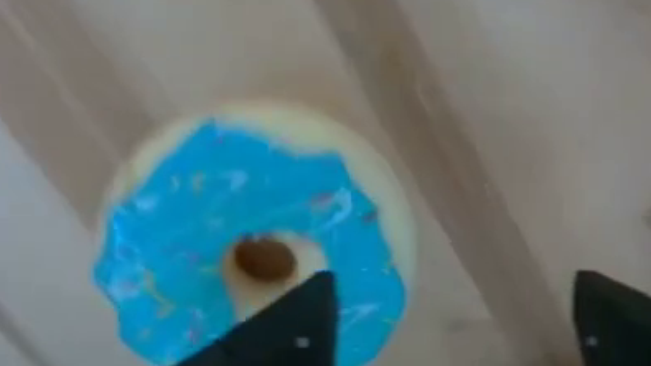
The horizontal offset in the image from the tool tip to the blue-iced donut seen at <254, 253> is 4.9 cm to the left.
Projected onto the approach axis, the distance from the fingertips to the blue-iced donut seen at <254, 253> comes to 2.6 cm.
